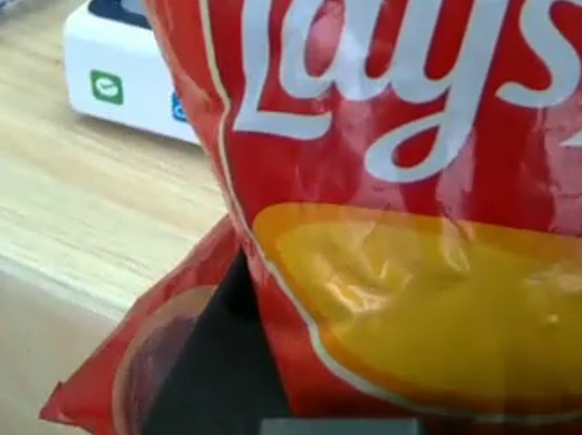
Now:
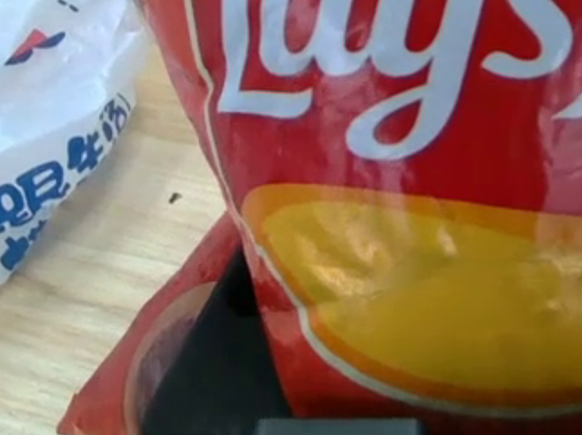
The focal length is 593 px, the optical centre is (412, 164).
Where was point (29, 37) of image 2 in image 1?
out of view
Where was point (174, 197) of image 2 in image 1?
hidden
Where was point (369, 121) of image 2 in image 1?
moved
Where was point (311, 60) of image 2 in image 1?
moved
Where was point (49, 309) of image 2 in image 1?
out of view
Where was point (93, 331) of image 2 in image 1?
[14, 59]
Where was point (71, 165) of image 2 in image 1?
out of view
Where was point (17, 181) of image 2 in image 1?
out of view
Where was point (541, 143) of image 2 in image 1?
moved
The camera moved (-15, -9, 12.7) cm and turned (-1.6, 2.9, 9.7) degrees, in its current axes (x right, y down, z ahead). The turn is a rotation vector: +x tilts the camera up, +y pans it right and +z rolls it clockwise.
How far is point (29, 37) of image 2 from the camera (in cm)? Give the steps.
Same point in image 1: out of view, so can't triangulate
Estimated depth ~ 23.1 cm
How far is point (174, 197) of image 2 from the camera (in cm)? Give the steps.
Same point in image 1: hidden, so can't triangulate
Estimated depth ~ 26.6 cm
